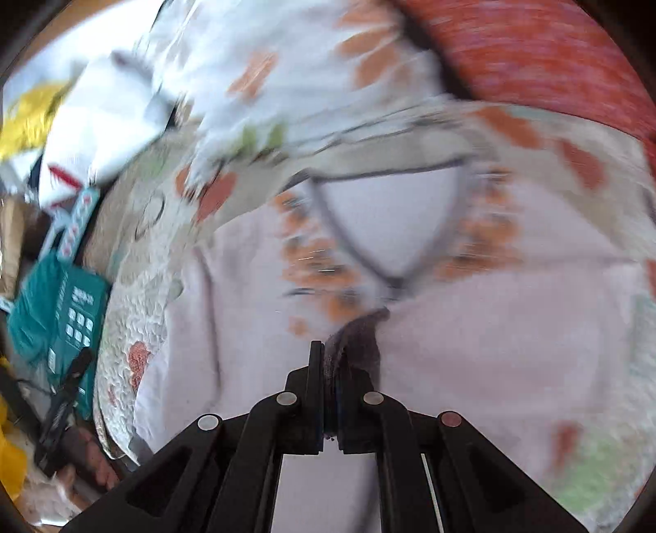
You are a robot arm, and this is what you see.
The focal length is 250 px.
(1) Find the depth of the point at (232, 331). Report lengths in centimetres. Roughly is fine. Return JSON.
Solution: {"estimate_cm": 27}
(2) How far does the point at (207, 274) lie from the point of view of this shot in centimetres? Roughly is fine. Return JSON.
Solution: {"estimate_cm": 31}
(3) I'd like the distance from the camera to the point at (123, 356). Report lengths in centimetres. Roughly is fine. Return JSON.
Solution: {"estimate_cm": 32}
(4) Please identify which of the point at (311, 221) and the point at (425, 272) is nearest the camera. Return JSON.
Solution: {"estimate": "point at (425, 272)"}
(5) Range to the point at (294, 185) in centimetres? Roughly is fine. Return JSON.
Solution: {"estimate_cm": 30}
(6) what depth is the point at (310, 168) at
Report lengths in centimetres. Roughly is fine. Return JSON.
Solution: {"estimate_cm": 29}
